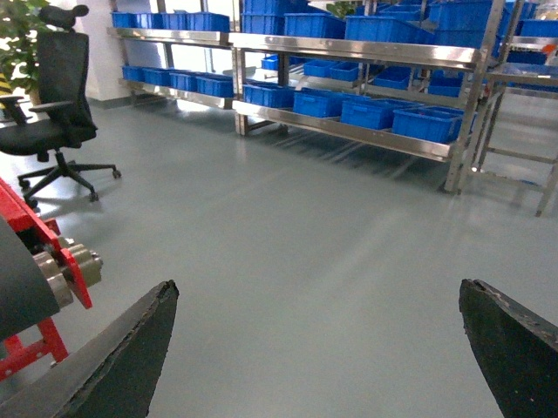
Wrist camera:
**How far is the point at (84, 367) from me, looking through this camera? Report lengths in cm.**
6.7 cm

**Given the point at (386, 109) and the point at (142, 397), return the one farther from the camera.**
The point at (386, 109)

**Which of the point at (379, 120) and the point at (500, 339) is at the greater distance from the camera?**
The point at (379, 120)

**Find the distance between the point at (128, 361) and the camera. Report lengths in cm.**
7.3 cm

